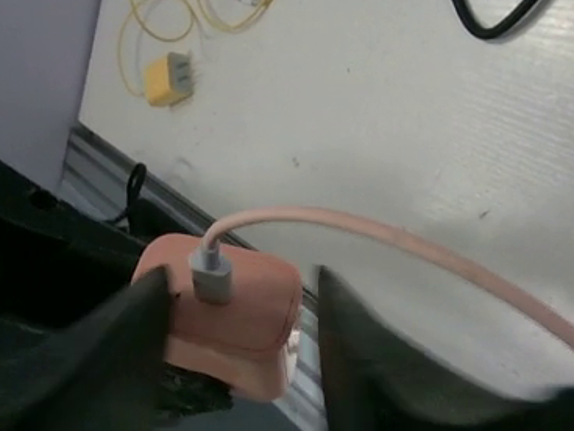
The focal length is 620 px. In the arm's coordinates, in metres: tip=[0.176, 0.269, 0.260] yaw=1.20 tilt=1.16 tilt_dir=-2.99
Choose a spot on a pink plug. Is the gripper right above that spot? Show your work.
Pink plug: pixel (237, 341)
Spot straight below the gripper: (239, 282)
Error right in the image ≈ -0.002 m
Error up in the image ≈ -0.015 m
Image right, in the arm's axes = (cos(yaw), sin(yaw)) = (cos(1.20), sin(1.20)) = (0.362, 0.932)
Image up, in the arm's axes = (-sin(yaw), cos(yaw)) = (-0.932, 0.362)
Move = error right * image right + error up * image up = -0.002 * (0.362, 0.932) + (-0.015) * (-0.932, 0.362) = (0.013, -0.007) m
Target = tip + move = (0.176, 0.269) + (0.013, -0.007) = (0.189, 0.262) m
Distance to move = sqrt(0.013^2 + (-0.007)^2) = 0.015 m
Lined up (within 0.02 m)? 0.015 < 0.02, so yes
